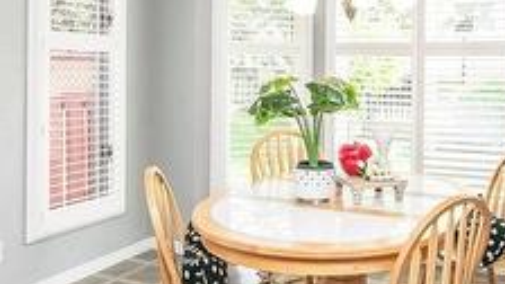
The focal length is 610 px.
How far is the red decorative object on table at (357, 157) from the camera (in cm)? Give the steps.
Endpoints: (355, 141), (355, 177)
Physical size ≈ 17.0 cm
Apparent size = 177 - 141 = 36 px
Distance from the camera = focal length × physical size / apparent size = 610 × 17.0 / 36 = 288.1 cm
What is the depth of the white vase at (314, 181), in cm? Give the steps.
Endpoints: (291, 181), (335, 181)
Physical size ≈ 19.4 cm
Apparent size = 335 - 291 = 44 px
Distance from the camera = focal length × physical size / apparent size = 610 × 19.4 / 44 = 269.0 cm
